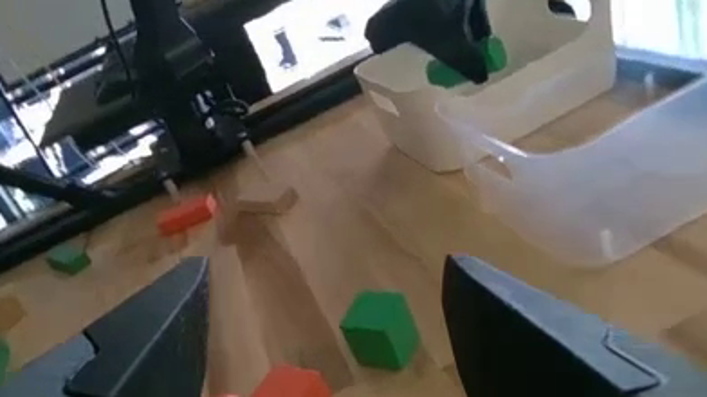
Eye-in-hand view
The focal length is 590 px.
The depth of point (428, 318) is 14 inches.
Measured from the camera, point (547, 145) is 19 inches away.
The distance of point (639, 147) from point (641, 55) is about 9 inches.
